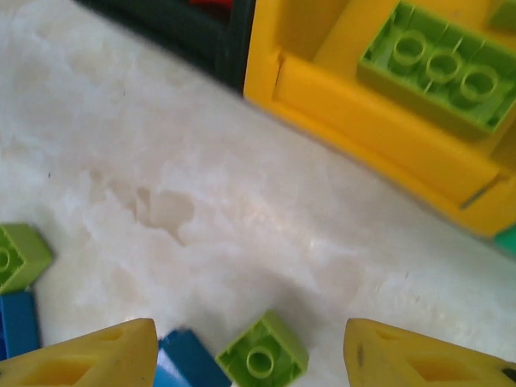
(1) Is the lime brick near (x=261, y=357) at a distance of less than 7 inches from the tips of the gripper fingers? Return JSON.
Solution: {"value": true}
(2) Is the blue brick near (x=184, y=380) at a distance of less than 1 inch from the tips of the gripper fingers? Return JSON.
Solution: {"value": false}
